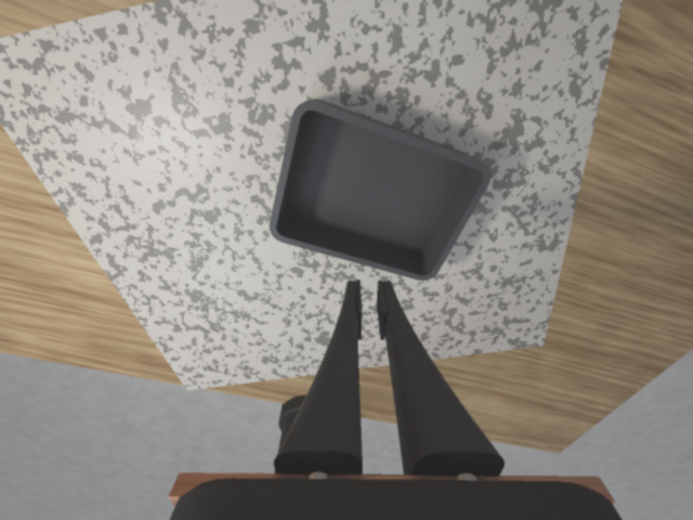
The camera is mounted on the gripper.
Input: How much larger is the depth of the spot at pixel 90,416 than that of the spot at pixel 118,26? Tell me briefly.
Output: Estimated 1233 millimetres.
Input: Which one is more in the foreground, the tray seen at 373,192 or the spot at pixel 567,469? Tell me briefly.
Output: The tray seen at 373,192.
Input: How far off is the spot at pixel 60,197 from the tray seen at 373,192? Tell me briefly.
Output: Somewhere around 282 millimetres.
